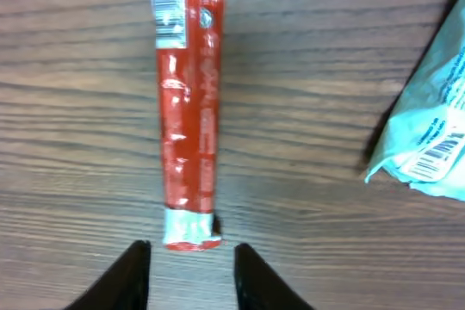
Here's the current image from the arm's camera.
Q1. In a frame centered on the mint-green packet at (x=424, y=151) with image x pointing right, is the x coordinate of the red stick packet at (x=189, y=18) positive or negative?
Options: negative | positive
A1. negative

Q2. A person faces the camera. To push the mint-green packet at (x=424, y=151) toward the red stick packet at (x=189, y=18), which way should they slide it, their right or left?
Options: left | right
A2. right

